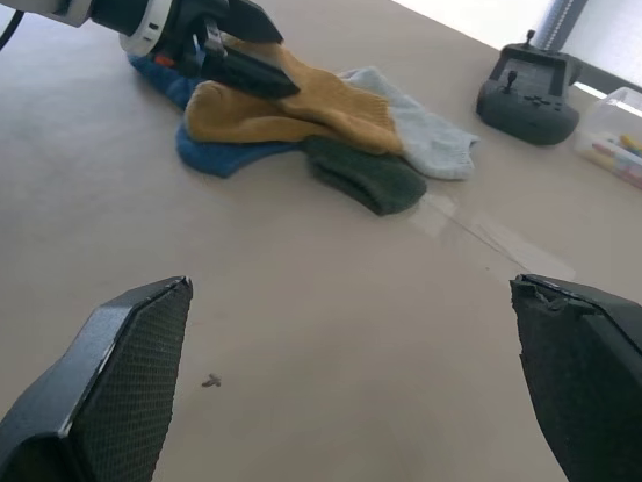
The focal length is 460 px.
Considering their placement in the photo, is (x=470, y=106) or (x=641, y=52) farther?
(x=641, y=52)

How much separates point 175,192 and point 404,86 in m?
0.30

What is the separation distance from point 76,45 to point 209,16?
20.2cm

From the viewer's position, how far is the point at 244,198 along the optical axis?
308 mm

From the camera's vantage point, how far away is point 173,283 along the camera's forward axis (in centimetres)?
9.4

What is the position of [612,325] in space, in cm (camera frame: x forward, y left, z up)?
(7.1, -4.5, -1.3)

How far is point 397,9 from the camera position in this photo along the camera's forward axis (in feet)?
2.29

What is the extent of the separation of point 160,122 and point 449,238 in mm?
237

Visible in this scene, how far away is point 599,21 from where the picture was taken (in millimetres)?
711

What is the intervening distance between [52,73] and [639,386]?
1.464 feet

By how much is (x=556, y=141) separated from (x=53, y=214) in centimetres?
43.3

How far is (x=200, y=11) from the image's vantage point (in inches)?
11.54

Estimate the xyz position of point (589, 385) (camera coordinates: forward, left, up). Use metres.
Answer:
(0.072, -0.042, -0.023)

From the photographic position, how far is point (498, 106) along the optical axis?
44.5 cm

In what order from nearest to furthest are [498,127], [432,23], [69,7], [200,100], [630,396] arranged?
[630,396] < [69,7] < [200,100] < [498,127] < [432,23]

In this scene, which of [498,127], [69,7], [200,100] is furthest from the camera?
[498,127]

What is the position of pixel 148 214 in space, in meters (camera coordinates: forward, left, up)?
(0.278, 0.107, 0.017)

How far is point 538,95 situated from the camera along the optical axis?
1.458 feet

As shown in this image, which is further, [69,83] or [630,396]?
[69,83]

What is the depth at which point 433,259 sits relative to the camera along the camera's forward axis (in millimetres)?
302

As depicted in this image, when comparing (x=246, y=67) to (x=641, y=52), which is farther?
(x=641, y=52)

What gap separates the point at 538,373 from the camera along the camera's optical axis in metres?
0.09

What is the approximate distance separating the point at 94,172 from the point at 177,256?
0.10m
